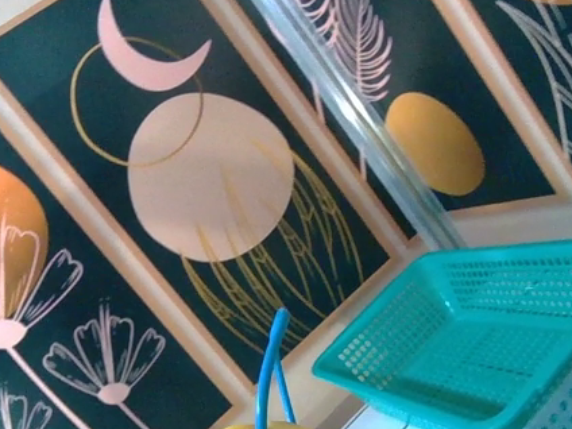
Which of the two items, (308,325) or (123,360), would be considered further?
(308,325)

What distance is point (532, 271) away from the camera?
2.124 ft

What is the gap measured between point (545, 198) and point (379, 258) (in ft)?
0.879

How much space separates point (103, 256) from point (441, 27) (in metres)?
0.527

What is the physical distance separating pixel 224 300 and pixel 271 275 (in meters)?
0.083

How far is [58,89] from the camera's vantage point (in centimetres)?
73.0

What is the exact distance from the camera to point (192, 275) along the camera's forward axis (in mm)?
774

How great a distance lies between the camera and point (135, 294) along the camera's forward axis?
74.2 centimetres

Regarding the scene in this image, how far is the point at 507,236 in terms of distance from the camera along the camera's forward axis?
0.819 metres

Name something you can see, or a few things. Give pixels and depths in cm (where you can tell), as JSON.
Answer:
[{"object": "thin blue cable", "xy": [265, 381]}, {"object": "teal basket", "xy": [493, 320], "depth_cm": 73.5}]

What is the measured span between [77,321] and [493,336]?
1.843 ft

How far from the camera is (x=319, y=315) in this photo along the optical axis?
0.841 meters

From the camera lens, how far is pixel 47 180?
713 millimetres

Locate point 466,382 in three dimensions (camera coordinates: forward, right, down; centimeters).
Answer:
(66.6, 22.5, 21.1)

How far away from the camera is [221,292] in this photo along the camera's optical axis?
788 mm

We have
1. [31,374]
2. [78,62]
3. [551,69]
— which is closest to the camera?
[551,69]

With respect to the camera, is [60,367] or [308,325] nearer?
[60,367]

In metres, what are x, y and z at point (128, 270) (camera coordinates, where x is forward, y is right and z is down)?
(0.742, -0.224, 0.080)
